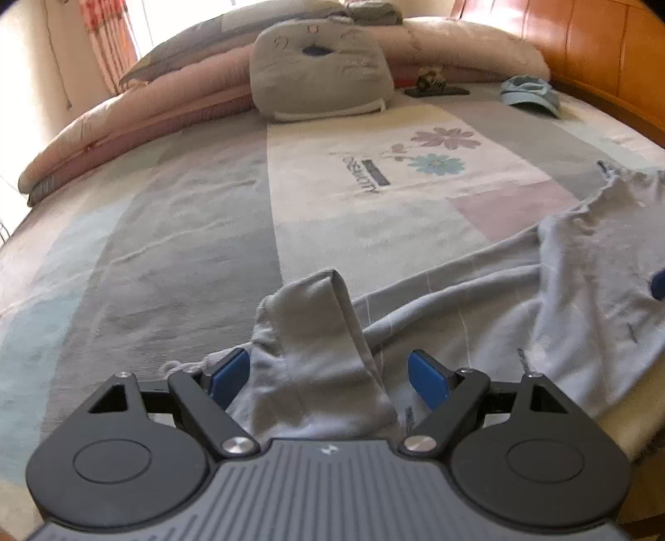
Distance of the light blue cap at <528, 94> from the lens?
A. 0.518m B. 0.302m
A
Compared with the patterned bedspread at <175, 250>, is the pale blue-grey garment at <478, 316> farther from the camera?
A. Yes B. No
B
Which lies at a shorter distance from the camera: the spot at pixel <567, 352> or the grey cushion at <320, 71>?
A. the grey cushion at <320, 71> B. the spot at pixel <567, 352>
B
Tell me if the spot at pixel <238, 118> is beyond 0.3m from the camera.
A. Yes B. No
A
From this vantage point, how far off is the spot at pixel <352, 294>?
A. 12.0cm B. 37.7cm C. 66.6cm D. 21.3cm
D
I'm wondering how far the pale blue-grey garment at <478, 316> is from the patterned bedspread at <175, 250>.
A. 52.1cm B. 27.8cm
B
